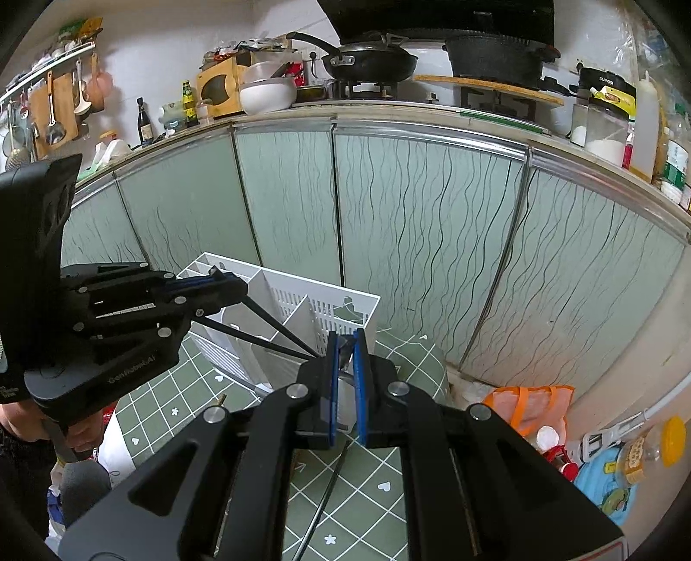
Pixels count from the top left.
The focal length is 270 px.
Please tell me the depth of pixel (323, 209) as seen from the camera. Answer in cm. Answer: About 75.6 cm from the camera.
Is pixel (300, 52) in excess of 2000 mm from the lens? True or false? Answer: false
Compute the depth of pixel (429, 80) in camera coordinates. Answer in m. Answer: The depth is 0.526 m.
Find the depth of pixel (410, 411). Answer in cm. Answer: 6.9 cm from the camera.
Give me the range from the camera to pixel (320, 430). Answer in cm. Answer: Roughly 6.8 cm.
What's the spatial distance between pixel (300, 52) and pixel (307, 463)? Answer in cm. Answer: Roughly 160.4 cm in a straight line.
